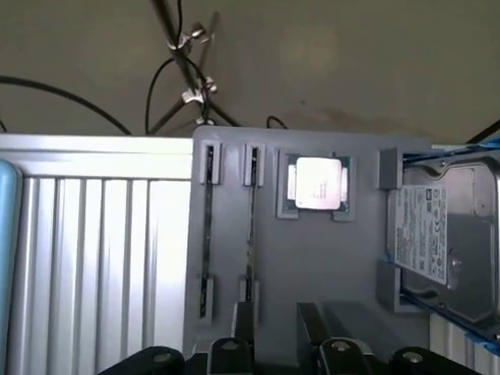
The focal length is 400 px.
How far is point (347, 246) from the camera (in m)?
0.340
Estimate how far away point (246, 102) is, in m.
1.223
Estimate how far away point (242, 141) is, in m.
0.341
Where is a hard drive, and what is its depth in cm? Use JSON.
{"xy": [471, 253], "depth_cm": 21.9}
